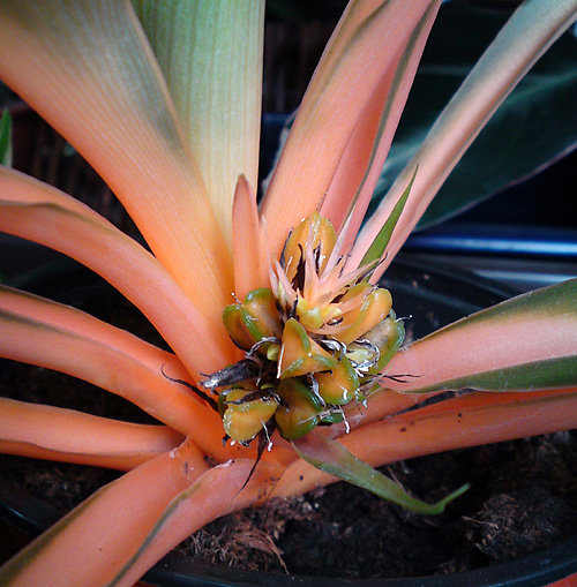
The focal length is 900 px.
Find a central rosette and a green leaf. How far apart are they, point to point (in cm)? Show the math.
Central rosette: pixel (305, 341), depth ≈ 18.0 cm
Green leaf: pixel (364, 474), depth ≈ 18.0 cm
Difference in the image plane ≈ 2.9 cm
Depth difference = 18.0 − 18.0 = 0.0 cm
Straight-line distance = √(difference in the image plane² + depth difference²) = √(2.9² + 0.0²) = 2.9 cm
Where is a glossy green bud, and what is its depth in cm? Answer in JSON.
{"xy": [253, 320], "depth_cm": 19.0}
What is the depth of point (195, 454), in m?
0.219
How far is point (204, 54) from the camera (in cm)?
21.5
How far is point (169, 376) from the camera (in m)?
0.218
